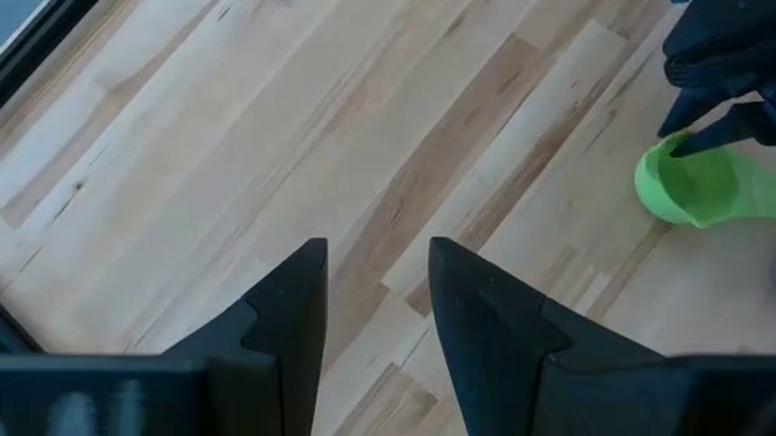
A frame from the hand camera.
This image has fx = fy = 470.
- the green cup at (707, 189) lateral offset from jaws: Right 25.2 cm.
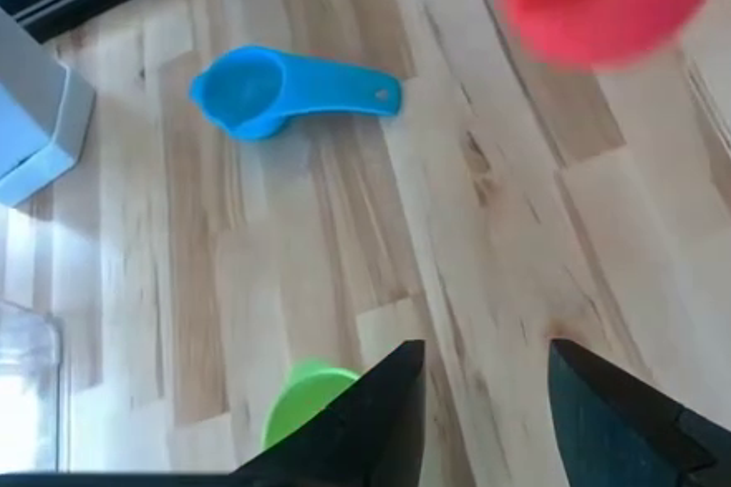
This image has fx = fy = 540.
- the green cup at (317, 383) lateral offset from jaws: Left 7.6 cm.
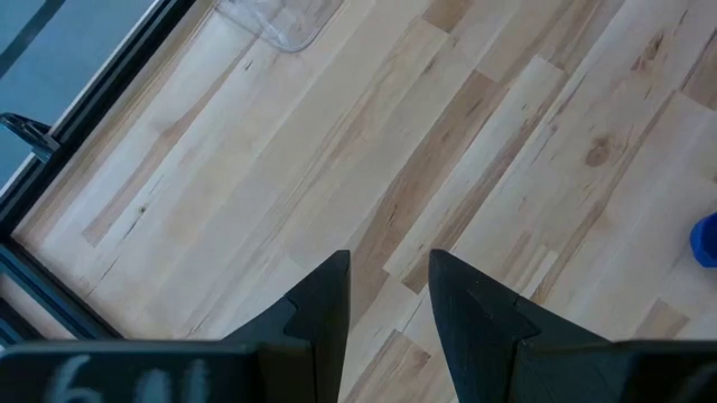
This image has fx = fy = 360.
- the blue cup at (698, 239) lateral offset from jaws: Right 29.5 cm.
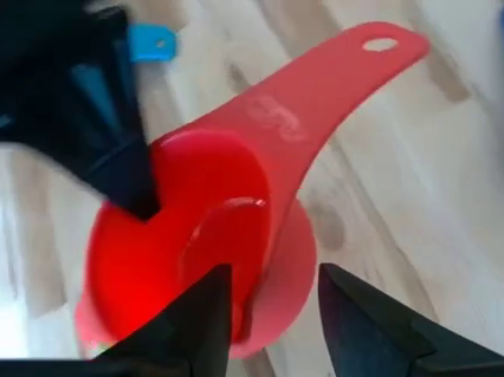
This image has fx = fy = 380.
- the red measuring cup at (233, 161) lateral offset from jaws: Left 1.5 cm.
